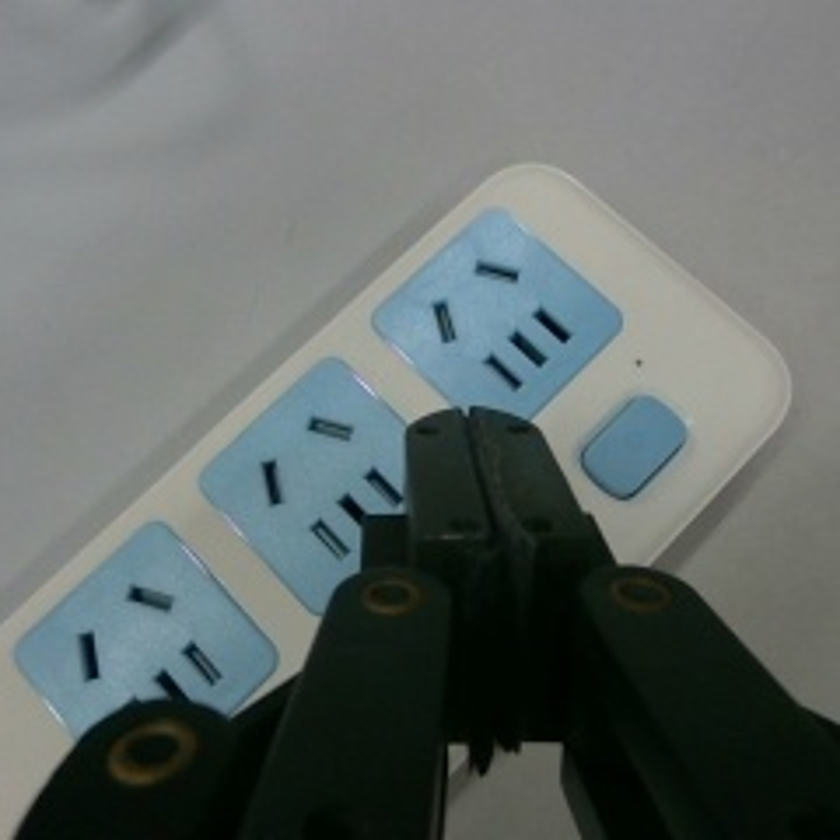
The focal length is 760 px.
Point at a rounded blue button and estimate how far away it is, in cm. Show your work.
Position in the image: (631, 442)
Opposite edges: (595, 483), (670, 409)
Apparent span = sqrt((670 - 595)**2 + (483 - 409)**2) = 105 px
True span ~ 1.9 cm
Distance = focal length * true span / apparent span = 760 * 1.9 / 105 = 13.8 cm
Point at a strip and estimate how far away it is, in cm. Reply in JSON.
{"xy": [365, 488], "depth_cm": 13.3}
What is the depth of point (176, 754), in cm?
5.3
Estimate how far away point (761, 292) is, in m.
0.169
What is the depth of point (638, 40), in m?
0.189
